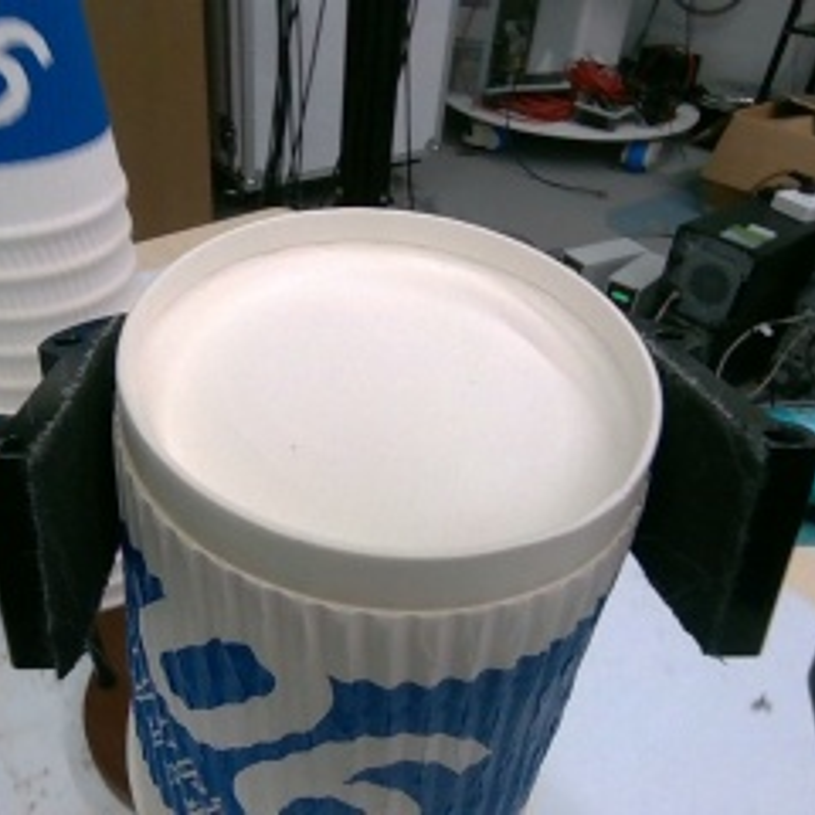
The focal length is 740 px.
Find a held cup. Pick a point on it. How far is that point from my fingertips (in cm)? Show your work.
Where the fingertips would meet: at (360, 449), depth ≈ 11.2 cm
Held cup: at (382, 443), depth ≈ 7.9 cm
Ahead = object depth − fingertip depth = 7.9 − 11.2 = -3.3 cm
Right of the fingertips ≈ 0.0 cm
Down from the fingertips ≈ -0.3 cm
Distance = √(ahead² + right² + down²) = √((-3.3)² + 0.0² + (-0.3)²) = 3.3 cm
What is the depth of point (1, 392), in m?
0.272
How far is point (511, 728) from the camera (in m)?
0.084
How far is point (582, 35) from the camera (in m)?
2.886
